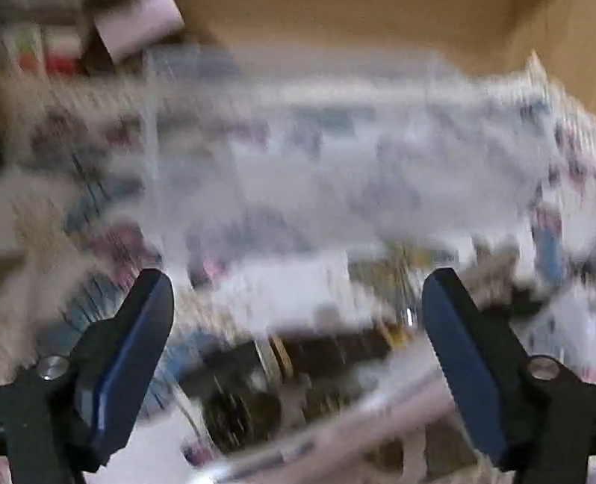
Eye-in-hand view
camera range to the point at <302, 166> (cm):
35
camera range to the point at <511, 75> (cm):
53
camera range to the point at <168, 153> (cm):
34
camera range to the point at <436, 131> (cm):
42
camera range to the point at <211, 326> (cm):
23
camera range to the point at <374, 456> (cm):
19
